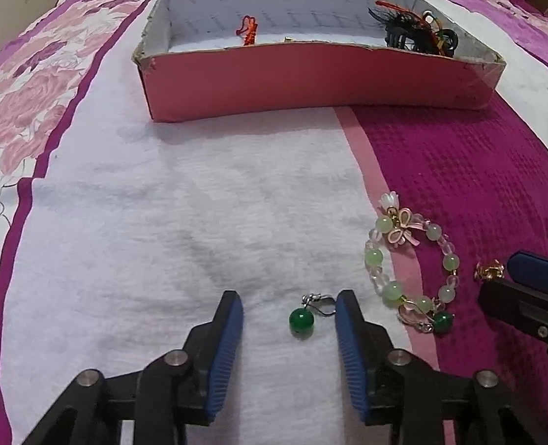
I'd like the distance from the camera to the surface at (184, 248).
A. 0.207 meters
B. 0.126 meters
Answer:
B.
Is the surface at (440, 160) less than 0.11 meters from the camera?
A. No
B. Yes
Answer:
A.
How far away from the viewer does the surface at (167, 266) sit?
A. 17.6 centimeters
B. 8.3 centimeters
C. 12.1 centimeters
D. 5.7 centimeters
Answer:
C.
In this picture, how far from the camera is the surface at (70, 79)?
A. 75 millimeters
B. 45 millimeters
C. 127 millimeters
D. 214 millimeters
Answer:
D.
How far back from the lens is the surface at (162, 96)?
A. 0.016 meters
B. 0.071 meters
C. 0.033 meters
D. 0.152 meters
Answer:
D.
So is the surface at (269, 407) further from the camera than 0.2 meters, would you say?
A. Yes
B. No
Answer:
B.
